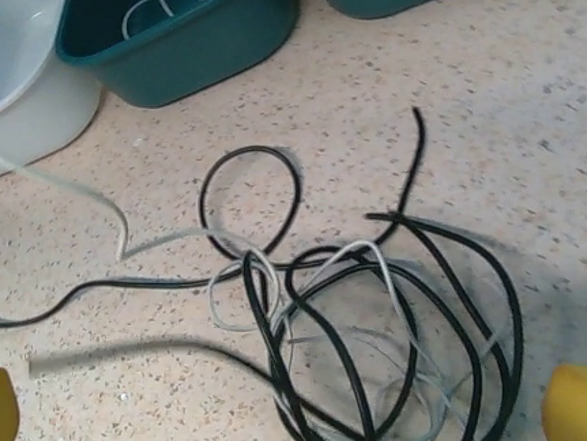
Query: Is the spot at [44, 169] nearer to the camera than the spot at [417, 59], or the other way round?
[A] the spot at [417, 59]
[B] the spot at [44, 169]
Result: [A] the spot at [417, 59]
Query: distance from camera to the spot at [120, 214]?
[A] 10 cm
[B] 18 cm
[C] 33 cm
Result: [C] 33 cm
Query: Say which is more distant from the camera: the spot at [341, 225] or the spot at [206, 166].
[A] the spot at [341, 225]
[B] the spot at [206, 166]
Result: [B] the spot at [206, 166]
